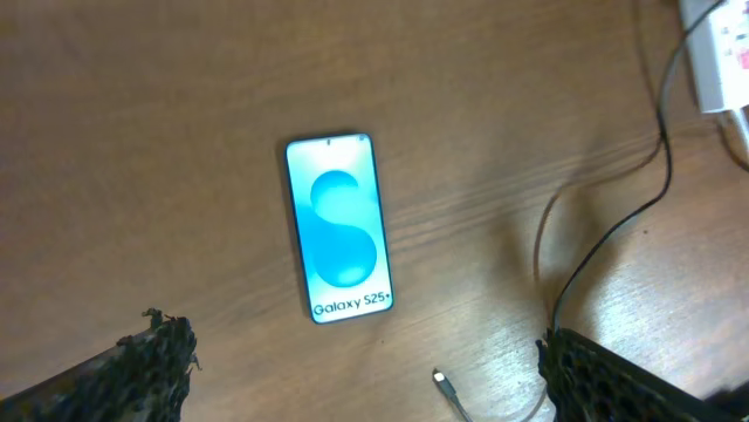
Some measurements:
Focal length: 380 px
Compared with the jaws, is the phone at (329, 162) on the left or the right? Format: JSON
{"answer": "left"}
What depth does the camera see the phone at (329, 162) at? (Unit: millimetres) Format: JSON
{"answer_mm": 321}
